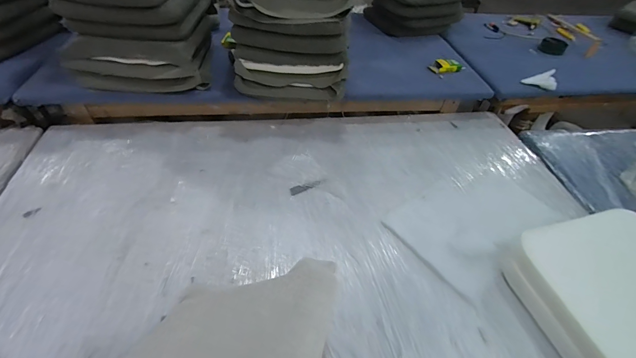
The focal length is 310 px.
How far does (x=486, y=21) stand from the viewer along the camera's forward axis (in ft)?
6.435

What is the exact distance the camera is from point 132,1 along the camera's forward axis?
106.0 centimetres

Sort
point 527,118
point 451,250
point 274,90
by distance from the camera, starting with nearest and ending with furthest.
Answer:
point 451,250 < point 274,90 < point 527,118

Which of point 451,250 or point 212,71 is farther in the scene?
point 212,71

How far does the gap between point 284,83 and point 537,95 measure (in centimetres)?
120.4

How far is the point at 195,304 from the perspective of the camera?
0.716m

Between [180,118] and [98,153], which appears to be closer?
[98,153]

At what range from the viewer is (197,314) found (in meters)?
0.660

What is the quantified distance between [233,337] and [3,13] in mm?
1604

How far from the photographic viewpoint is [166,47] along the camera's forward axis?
115.8 centimetres

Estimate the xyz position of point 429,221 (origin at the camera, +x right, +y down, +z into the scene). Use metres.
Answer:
(0.380, 0.144, 1.040)

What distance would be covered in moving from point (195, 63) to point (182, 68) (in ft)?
0.342

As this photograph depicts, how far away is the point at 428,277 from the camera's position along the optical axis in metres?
0.904

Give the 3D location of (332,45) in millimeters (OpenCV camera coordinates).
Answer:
(52, -488, 1114)

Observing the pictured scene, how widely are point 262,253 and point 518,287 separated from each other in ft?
2.442

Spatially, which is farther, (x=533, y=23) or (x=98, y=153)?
(x=533, y=23)

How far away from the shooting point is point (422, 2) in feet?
5.283

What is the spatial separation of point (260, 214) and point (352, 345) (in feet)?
1.558

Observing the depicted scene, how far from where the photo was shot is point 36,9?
1295 mm

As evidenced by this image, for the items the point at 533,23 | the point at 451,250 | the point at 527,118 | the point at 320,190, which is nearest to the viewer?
the point at 451,250

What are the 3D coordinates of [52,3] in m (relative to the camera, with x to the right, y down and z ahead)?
(-0.921, -0.608, 1.058)

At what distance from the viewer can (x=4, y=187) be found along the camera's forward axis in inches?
39.16

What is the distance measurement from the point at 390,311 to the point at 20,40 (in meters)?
1.800
